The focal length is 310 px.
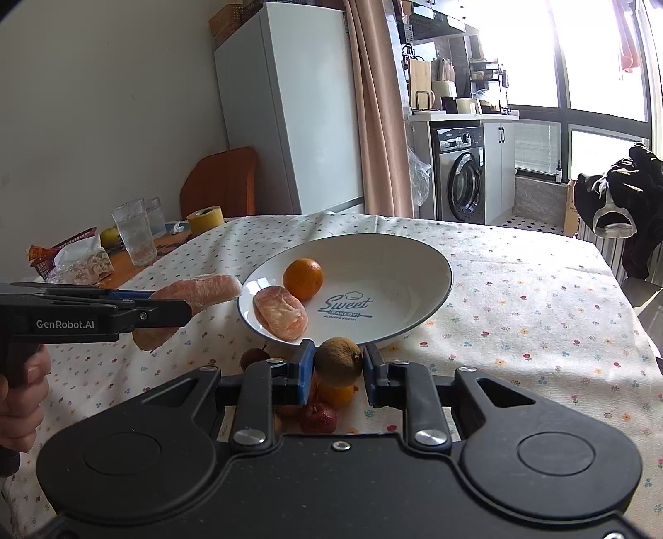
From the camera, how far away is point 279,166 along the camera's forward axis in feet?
3.611

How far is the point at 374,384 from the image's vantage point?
9.6 cm

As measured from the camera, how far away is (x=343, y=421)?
0.194 meters

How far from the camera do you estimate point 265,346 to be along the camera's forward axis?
0.273 meters

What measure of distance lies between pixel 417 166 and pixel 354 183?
41.3 cm

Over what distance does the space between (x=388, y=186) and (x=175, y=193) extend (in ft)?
3.220

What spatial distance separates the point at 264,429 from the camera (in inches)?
2.33

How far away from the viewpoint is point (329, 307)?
312 millimetres

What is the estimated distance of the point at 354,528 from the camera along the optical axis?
35 mm

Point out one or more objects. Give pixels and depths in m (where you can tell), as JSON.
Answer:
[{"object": "reddish fruit", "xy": [253, 357]}, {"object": "dark red fruit", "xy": [317, 418], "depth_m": 0.181}, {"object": "brown round fruit", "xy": [338, 361], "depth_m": 0.119}]

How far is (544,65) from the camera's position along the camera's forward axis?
171.0cm

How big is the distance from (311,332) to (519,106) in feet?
9.307

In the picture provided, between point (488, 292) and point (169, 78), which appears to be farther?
point (169, 78)

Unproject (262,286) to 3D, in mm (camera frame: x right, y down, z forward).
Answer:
(-82, 13, 322)

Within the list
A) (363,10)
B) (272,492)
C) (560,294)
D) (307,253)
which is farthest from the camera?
(363,10)

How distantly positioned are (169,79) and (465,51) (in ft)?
8.052

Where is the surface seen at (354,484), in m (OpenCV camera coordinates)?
(0.002, 0.036, 0.045)

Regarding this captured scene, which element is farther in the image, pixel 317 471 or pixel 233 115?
pixel 233 115
